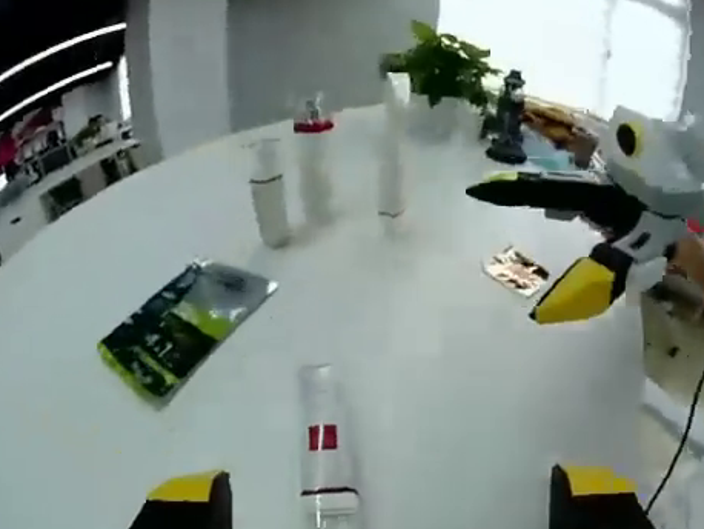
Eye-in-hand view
which nearer the large white round tabletop at (x=489, y=399) vs the small foil sachet at (x=517, y=268) = large white round tabletop
which nearer the spot at (x=156, y=462) vs the spot at (x=380, y=326) = spot at (x=156, y=462)
which nearer the spot at (x=589, y=362) vs the spot at (x=315, y=471) = spot at (x=315, y=471)
which nearer the spot at (x=286, y=328) vs the spot at (x=397, y=217) = spot at (x=286, y=328)
camera-to-spot at (x=185, y=266) distance (millimeters) = 337
direct distance the small foil sachet at (x=517, y=268)–the large white round tabletop at (x=489, y=399) (millimeters) = 174
